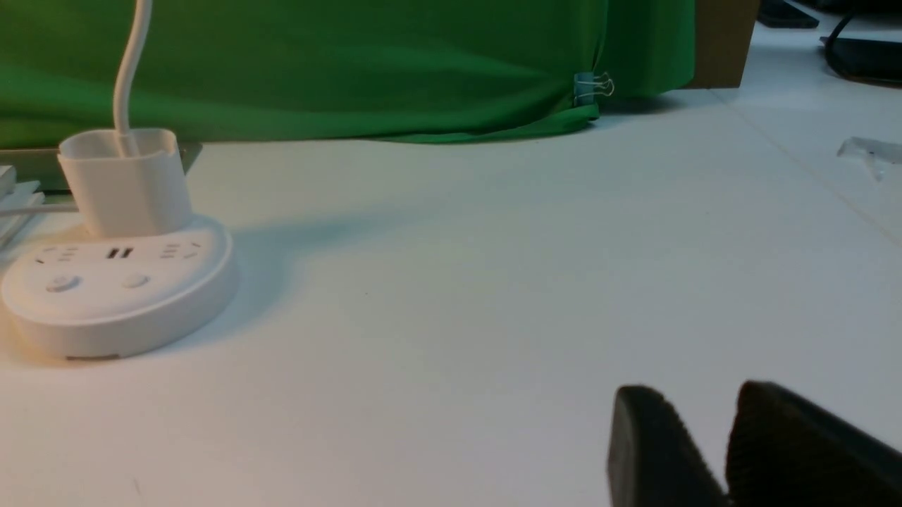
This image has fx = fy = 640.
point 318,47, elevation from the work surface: 3.4 inches
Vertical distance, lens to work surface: 9.7 inches
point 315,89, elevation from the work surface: 1.8 inches
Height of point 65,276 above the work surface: 1.2 inches
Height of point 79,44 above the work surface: 3.8 inches
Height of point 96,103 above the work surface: 1.9 inches
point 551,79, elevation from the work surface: 1.9 inches
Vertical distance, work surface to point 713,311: 0.0 inches
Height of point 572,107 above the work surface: 0.9 inches
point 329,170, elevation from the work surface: 0.0 inches
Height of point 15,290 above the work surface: 1.1 inches
